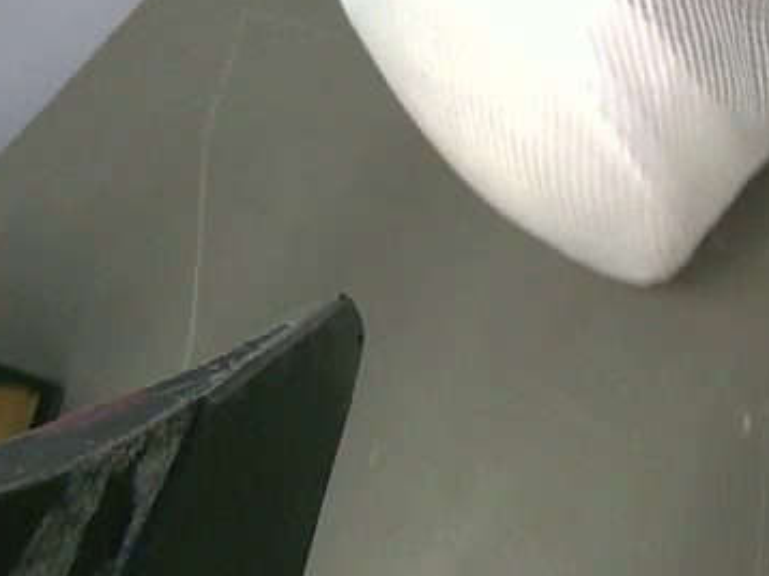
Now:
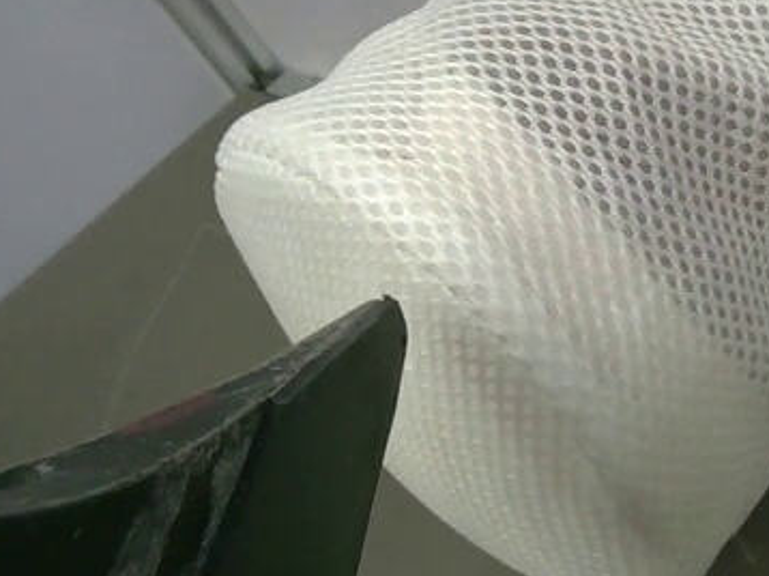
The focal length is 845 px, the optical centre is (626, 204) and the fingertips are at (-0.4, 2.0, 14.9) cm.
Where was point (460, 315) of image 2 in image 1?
[555, 74]
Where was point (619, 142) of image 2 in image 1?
out of view
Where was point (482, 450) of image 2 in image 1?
[563, 163]
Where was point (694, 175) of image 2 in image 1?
out of view
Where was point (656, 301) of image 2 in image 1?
[676, 66]
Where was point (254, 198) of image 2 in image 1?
[387, 3]
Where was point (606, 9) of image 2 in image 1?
out of view
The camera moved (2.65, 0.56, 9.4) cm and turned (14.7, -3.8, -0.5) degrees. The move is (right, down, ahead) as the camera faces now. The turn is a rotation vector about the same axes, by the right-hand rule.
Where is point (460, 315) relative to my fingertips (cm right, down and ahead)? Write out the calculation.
Same point in image 1: (555, 74)
Lens distortion: small
Without the rotation = (555, 74) rotated by (-14.7, 3.8, 0.5) degrees = (612, 292)
Shift in x = 612 − 460 = 152 px
Pixels from centre = 612 − 626 = -14 px
Depth = (focal length × move right − pixels from centre × move ahead) ÷ shift = (845 × 2.65 − (-14) × 9.4) ÷ 152 = (2239.25 − (-131.6)) ÷ 152 = 2370.85 ÷ 152 = 15.6 cm
Right of the camera = (x − centre x) × depth ÷ focal length = (460 − 626) × 15.6 ÷ 845 = -3.1 cm
Down from the camera = (y − centre y) × depth ÷ focal length = (315 − 204) × 15.6 ÷ 845 = 2.0 cm
Offset = (right, down, depth) − fingertips = (-3.1, 2.0, 15.6) − (-0.4, 2.0, 14.9) = (-2.7, 0.0, 0.7) cm
Would closing now pinch that exact spot? maybe
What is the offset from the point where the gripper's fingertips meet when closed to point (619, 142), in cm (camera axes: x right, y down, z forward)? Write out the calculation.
Same point in image 1: out of view, so can't triangulate
Depth by eye ≈ 17.0 cm
Right of the camera = (x − centre x) × depth ÷ focal length = (619 − 626) × 17.0 ÷ 845 = -0.1 cm
Down from the camera = (y − centre y) × depth ÷ focal length = (142 − 204) × 17.0 ÷ 845 = -1.2 cm
Offset = (right, down, depth) − fingertips = (-0.1, -1.2, 17.0) − (-0.4, 2.0, 14.9) = (0.3, -3.2, 2.1) cm
Would closing now pinch that exact spot? no
